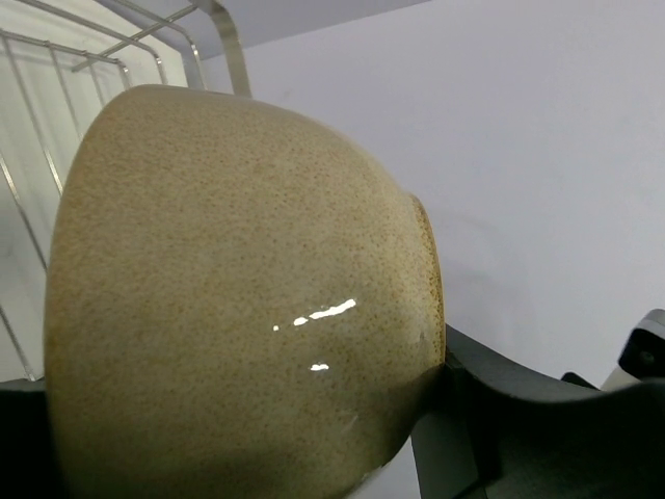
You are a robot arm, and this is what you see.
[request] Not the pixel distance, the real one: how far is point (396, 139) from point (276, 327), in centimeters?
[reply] About 44 centimeters
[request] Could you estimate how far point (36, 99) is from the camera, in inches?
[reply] About 10 inches
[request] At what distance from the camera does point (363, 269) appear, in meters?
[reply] About 0.07 meters
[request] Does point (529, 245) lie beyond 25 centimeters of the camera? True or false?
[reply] True
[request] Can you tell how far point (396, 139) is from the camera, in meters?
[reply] About 0.48 meters
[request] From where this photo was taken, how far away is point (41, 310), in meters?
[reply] About 0.23 meters
